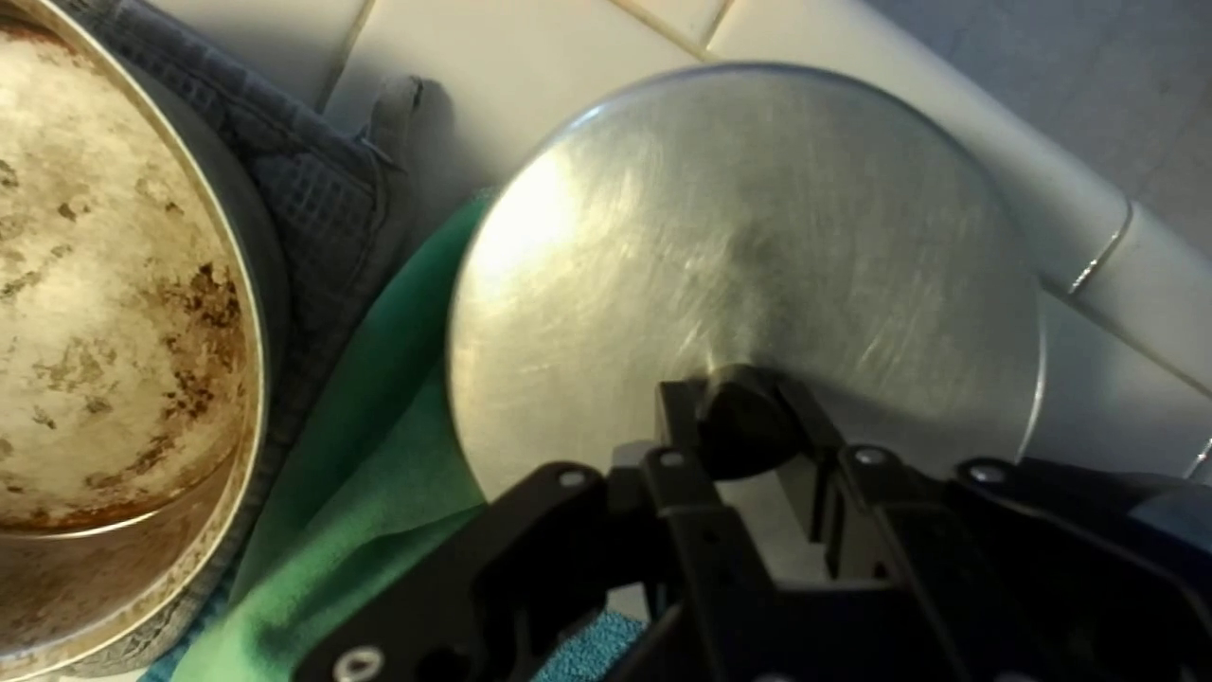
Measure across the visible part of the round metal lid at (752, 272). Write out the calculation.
Actual size ≈ 13.7 cm
Endpoints: (457, 288), (1026, 259)
Size in pixels = sqrt((1026 - 457)^2 + (288 - 259)^2) = 570 px
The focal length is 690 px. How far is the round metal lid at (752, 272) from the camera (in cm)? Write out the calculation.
Depth = focal length * actual size / size in pixels = 690 * 13.7 / 570 = 16.6 cm
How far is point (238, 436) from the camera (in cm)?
20.5
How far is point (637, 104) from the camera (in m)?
0.156
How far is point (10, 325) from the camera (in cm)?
18.9
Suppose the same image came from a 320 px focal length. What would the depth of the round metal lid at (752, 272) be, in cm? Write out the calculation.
Depth = focal length * actual size / size in pixels = 320 * 13.7 / 570 = 7.7 cm
